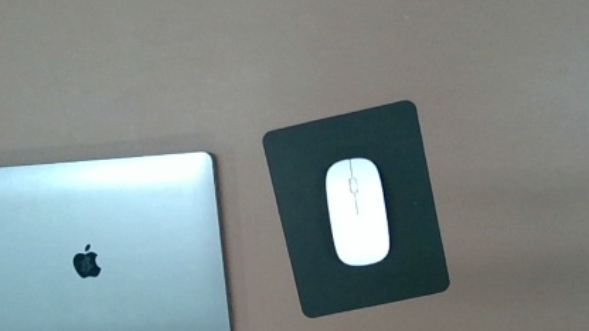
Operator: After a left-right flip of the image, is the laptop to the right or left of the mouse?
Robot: right
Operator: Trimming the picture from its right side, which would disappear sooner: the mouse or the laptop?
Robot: the mouse
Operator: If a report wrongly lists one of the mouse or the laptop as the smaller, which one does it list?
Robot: the laptop
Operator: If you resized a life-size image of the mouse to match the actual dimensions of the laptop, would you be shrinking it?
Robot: no
